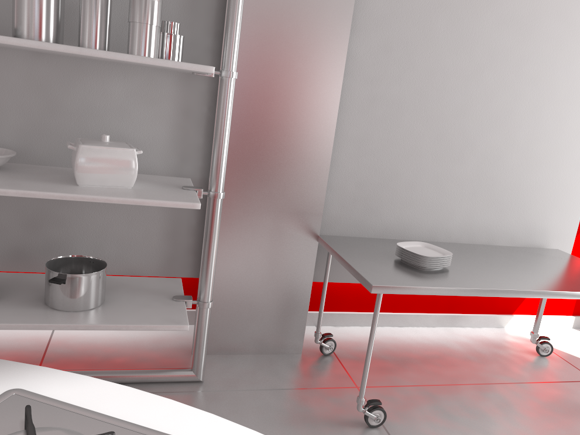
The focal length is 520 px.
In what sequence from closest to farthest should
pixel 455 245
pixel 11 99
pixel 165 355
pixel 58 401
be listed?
pixel 58 401 → pixel 11 99 → pixel 165 355 → pixel 455 245

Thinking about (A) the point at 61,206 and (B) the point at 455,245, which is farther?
(B) the point at 455,245

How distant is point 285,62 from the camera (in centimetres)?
244

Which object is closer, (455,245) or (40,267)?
(40,267)

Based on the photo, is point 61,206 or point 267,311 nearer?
point 61,206

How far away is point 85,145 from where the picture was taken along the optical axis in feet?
6.44

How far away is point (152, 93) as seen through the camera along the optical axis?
239 cm

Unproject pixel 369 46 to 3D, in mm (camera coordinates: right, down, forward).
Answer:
(395, -856, 2594)

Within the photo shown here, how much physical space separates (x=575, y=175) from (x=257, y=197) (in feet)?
6.41

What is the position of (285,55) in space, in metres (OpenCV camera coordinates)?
(-0.02, -0.76, 2.43)

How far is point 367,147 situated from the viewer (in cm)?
273

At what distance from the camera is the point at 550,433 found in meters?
2.43

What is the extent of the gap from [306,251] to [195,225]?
59cm

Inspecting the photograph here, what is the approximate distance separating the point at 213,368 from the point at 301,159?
44.6 inches

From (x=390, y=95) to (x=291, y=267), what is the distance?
103cm

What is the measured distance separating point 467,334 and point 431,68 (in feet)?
5.80

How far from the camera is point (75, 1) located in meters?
2.22

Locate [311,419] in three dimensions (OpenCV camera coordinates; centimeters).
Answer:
(10, 89, 229)

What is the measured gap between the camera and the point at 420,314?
11.2 feet

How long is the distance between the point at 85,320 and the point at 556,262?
239cm

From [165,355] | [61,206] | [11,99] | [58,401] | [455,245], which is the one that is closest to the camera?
[58,401]

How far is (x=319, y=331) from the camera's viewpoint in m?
2.80

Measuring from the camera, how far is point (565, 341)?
3544mm
